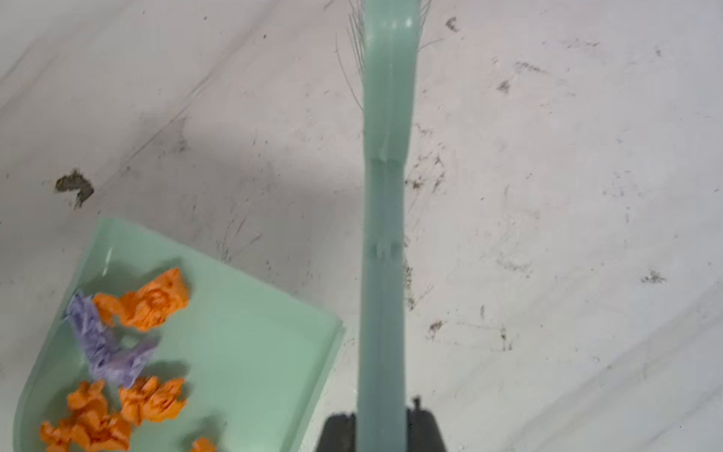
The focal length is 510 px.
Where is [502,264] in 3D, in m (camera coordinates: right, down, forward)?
(0.092, 0.021, 0.332)

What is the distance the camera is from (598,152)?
1.061 feet

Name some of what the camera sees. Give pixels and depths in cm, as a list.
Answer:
- brush (392,26): 8.6 cm

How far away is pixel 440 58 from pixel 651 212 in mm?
166

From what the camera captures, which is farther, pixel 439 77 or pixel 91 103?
pixel 91 103

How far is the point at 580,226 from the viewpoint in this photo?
324 millimetres

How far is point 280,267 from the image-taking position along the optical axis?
35.8 cm

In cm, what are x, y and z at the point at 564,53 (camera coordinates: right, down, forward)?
(13.9, -11.0, 32.8)

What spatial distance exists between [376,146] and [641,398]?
0.960 ft

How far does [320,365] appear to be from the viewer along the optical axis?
278mm

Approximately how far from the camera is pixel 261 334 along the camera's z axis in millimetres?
287

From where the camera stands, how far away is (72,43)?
1.295 ft

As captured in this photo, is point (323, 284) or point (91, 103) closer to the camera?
point (323, 284)

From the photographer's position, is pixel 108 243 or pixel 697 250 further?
pixel 697 250

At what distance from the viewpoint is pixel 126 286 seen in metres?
0.292

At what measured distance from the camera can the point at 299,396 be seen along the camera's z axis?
11.11 inches

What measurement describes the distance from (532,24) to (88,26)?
13.46 inches

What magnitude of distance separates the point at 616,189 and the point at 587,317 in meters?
0.078
